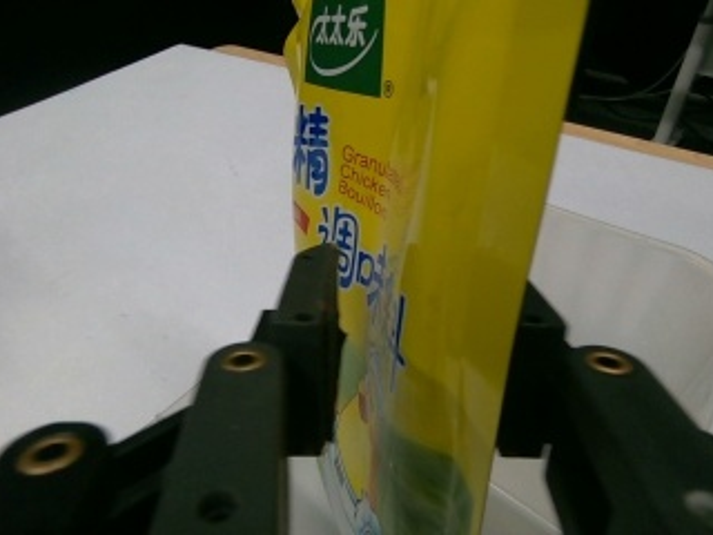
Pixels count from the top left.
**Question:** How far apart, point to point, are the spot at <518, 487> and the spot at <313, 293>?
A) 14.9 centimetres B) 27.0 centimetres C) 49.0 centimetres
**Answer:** A

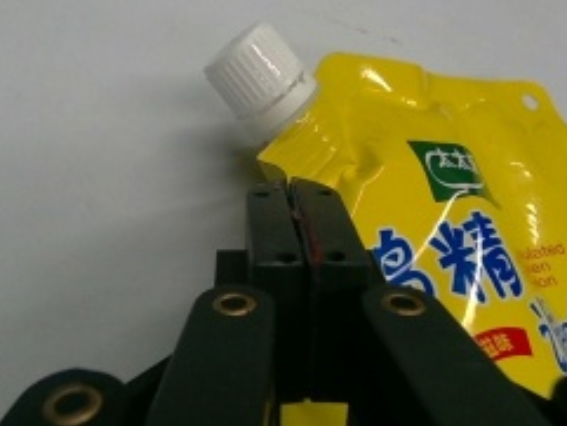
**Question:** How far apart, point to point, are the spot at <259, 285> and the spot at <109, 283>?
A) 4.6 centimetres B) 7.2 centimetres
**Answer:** A

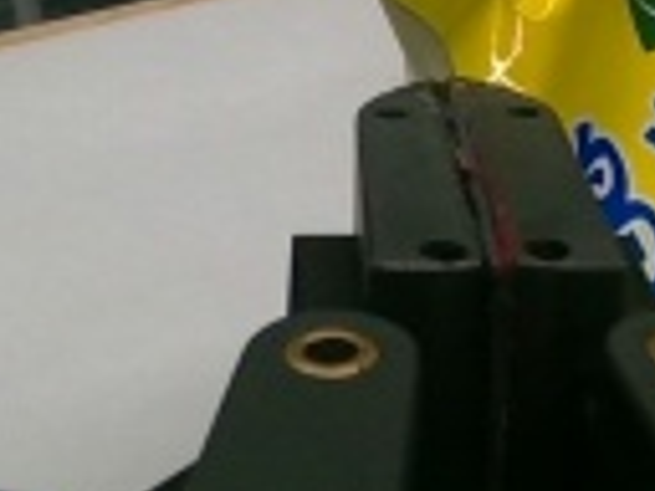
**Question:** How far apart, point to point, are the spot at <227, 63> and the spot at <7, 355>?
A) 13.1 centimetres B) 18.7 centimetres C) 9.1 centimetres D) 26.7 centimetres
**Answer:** B

